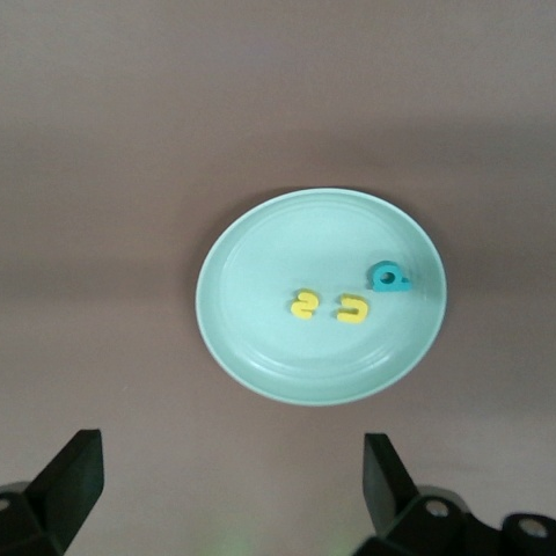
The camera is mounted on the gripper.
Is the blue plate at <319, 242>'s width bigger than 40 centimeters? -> No
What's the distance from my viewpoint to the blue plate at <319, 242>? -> 355 millimeters
